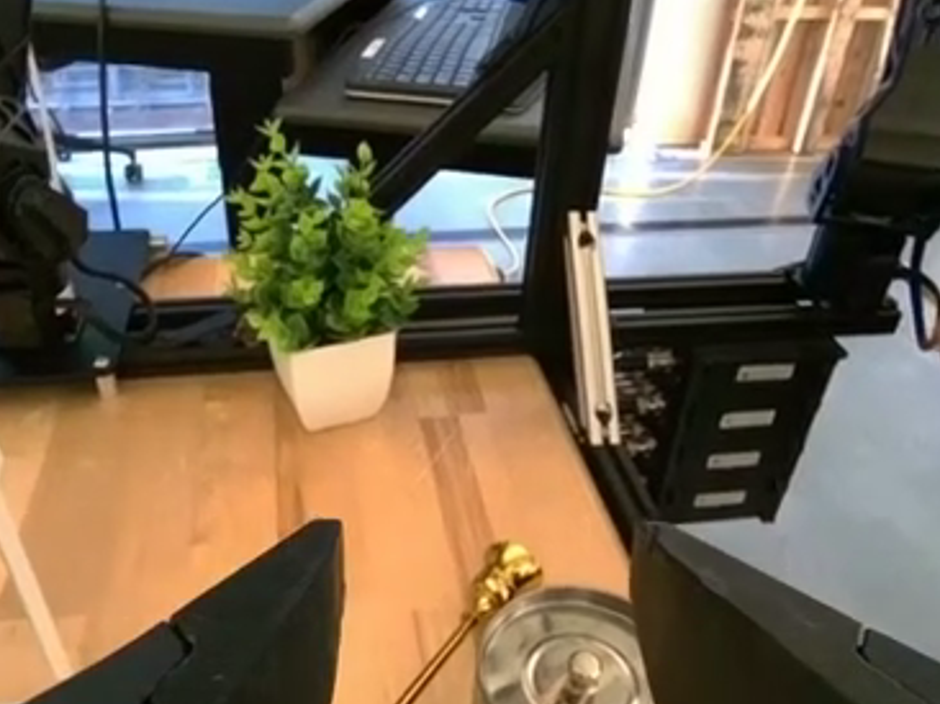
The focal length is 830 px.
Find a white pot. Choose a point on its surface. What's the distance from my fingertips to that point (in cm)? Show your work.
Where the fingertips would meet: at (485, 557), depth ≈ 11.0 cm
White pot: at (335, 376), depth ≈ 51.0 cm
Forward = object depth − fingertip depth = 51.0 − 11.0 = 40.0 cm
Right of the fingertips ≈ -5.5 cm
Down from the fingertips ≈ -4.1 cm
Straight-line distance = √(forward² + right² + down²) = √(40.0² + (-5.5)² + (-4.1)²) = 40.6 cm
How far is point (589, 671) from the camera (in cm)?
29.3
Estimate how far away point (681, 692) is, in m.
0.090
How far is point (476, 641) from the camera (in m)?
0.410
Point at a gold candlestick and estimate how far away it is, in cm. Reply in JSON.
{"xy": [512, 571], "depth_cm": 41.5}
